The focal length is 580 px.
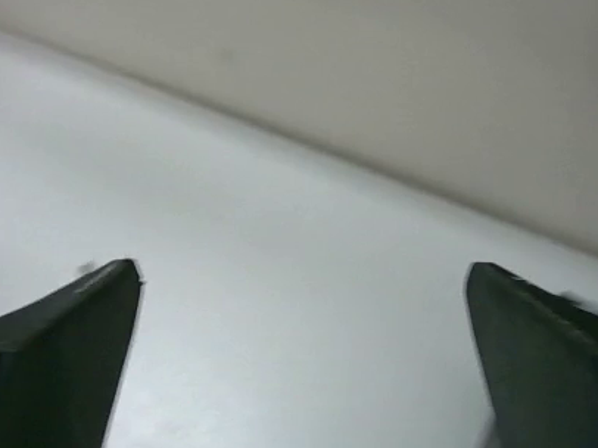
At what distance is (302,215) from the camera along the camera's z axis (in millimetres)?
606

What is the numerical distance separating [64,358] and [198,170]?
1.780ft

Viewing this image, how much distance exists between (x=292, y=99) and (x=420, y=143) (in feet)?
0.506

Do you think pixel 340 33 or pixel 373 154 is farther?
pixel 373 154

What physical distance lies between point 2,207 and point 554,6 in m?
0.554

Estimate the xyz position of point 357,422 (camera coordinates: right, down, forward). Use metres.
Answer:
(0.047, 0.159, 0.476)

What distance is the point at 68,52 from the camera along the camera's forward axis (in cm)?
76.8

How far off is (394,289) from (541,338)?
1.498ft

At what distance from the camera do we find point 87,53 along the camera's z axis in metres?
0.767

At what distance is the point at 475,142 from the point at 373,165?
5.04 inches

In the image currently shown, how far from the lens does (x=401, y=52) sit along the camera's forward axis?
0.541 metres

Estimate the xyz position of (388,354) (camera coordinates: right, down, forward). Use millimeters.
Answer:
(78, 113, 514)

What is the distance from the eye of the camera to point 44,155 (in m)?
0.647

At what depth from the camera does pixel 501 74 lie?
1.670 feet

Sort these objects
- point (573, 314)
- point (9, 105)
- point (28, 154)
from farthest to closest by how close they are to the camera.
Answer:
point (9, 105)
point (28, 154)
point (573, 314)

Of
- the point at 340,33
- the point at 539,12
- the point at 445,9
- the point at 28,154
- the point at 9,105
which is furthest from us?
the point at 9,105

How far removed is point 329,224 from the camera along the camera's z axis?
1.970ft

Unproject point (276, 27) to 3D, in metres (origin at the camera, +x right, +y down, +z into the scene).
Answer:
(-0.024, -0.204, 0.592)

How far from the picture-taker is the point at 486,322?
134 mm

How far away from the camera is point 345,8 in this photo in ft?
1.761

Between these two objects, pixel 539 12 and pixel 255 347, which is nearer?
pixel 539 12

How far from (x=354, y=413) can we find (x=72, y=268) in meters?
0.294
